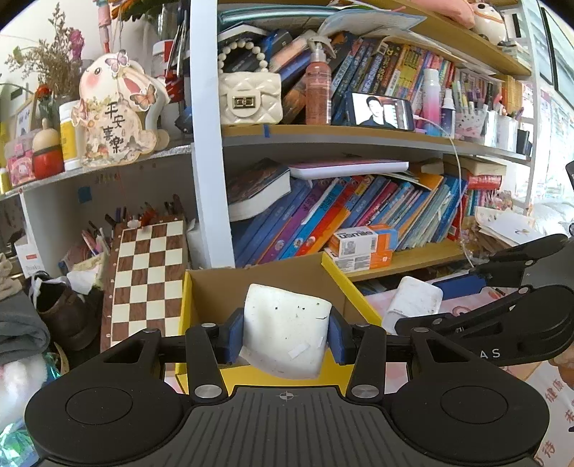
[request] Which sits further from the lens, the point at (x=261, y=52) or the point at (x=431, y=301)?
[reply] The point at (x=261, y=52).
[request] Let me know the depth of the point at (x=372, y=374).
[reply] 6.7 cm.
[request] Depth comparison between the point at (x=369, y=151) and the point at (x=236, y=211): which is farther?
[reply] The point at (x=369, y=151).
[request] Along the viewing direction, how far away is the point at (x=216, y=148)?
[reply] 35.3 cm.
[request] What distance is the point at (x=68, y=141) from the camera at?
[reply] 31.5 cm.
